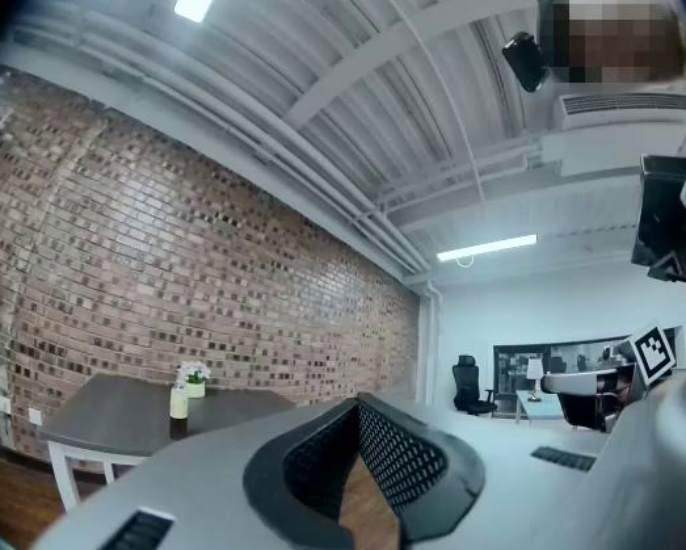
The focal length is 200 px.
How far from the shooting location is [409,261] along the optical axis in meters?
2.889

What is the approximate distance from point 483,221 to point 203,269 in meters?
3.120

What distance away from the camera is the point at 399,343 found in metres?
2.974

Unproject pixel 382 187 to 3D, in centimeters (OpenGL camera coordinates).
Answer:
(42.2, 98.3, -209.5)

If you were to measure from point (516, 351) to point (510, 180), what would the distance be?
2.550 meters

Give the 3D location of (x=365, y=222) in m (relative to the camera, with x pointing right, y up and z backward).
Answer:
(0.238, 0.577, -2.133)

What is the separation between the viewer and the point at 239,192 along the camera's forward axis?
148.4cm

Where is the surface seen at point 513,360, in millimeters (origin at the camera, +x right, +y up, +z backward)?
(2694, -1315, -2307)

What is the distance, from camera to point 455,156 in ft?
5.204

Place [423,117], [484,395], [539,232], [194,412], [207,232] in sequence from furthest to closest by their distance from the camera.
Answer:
1. [484,395]
2. [539,232]
3. [423,117]
4. [207,232]
5. [194,412]

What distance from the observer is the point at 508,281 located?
2738 millimetres

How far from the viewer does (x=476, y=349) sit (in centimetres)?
272.1

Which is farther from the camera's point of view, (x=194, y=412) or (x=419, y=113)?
(x=419, y=113)

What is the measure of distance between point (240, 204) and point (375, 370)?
2411mm

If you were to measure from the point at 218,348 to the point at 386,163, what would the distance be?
7.249 ft

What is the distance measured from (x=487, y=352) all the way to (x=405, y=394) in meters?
1.560

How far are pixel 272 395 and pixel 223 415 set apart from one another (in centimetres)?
53.7

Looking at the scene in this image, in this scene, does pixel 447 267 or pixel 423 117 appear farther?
pixel 447 267

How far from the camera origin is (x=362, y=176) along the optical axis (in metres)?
2.071

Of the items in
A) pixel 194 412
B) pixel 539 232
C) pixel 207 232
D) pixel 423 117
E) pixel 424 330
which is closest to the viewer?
pixel 194 412

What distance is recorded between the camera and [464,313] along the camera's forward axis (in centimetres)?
305.1

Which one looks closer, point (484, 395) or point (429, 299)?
point (484, 395)

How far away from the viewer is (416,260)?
2936mm
